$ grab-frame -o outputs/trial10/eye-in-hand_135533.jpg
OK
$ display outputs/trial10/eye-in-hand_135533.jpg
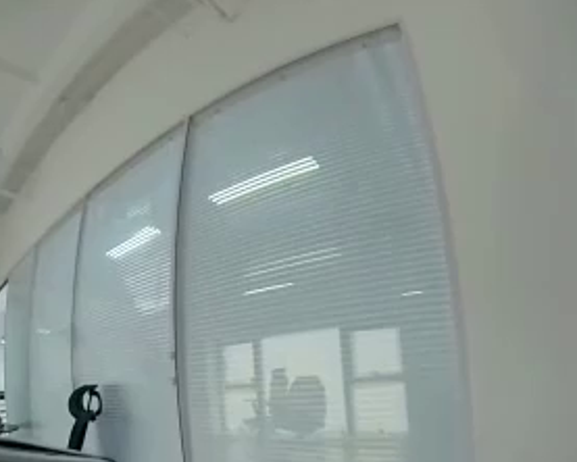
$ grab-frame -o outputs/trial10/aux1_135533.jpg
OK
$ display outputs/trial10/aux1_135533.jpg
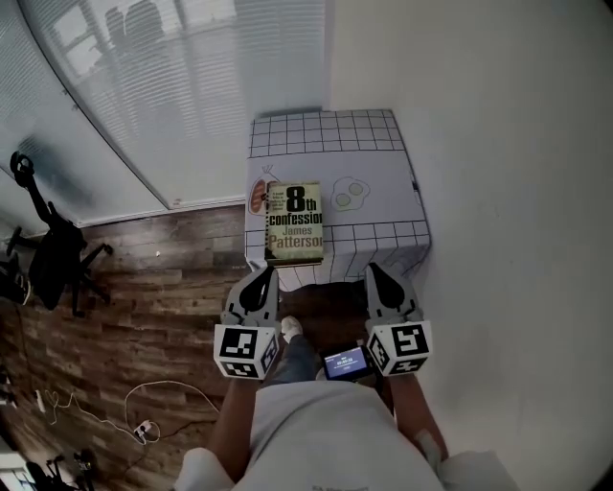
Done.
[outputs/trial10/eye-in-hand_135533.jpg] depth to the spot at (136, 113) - 210.6 cm.
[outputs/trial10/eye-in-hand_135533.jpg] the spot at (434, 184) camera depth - 86.9 cm.
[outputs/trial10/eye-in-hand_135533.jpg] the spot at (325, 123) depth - 116.7 cm.
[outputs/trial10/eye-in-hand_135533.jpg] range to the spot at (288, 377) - 90.1 cm.
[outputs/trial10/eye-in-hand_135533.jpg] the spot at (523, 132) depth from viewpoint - 76.0 cm.
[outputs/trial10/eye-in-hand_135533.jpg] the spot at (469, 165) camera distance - 81.6 cm.
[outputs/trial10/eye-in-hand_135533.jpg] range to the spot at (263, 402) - 91.9 cm.
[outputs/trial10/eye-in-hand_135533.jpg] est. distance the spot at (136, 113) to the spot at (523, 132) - 215.3 cm.
